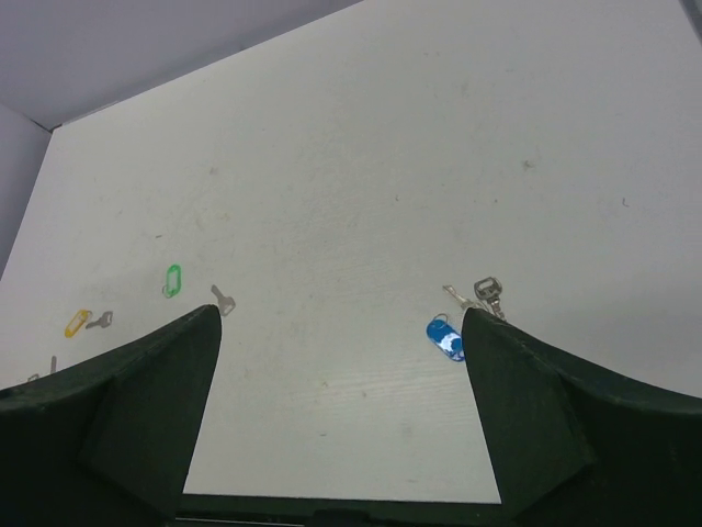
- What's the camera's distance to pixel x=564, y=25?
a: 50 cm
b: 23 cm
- a
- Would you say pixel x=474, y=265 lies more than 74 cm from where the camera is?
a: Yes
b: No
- b
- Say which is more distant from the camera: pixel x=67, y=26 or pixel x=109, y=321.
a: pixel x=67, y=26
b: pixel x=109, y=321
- a
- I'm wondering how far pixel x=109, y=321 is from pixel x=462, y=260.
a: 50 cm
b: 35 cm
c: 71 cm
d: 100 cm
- a
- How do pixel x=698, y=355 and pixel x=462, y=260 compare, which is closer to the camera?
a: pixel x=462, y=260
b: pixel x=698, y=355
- b
